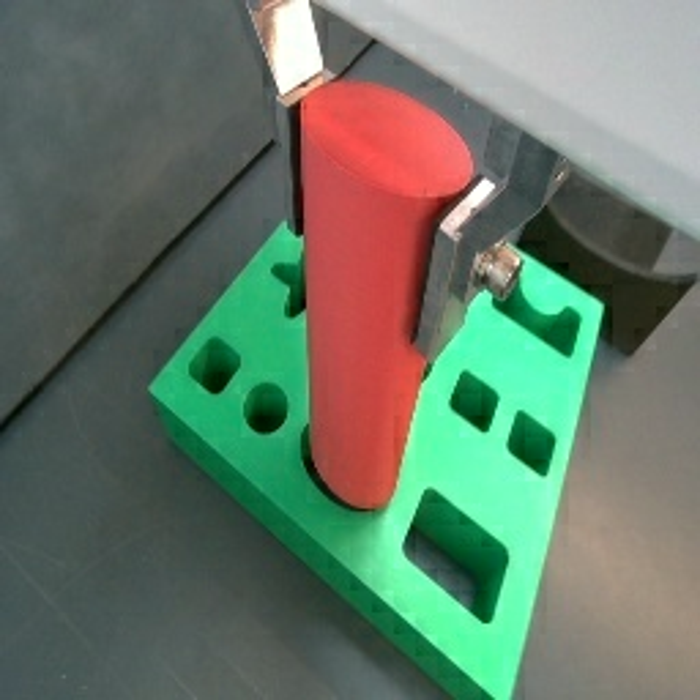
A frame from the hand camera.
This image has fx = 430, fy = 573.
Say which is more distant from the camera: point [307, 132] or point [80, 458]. Point [80, 458]
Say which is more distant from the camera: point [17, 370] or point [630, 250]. Point [630, 250]
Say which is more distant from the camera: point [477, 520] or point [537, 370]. Point [537, 370]
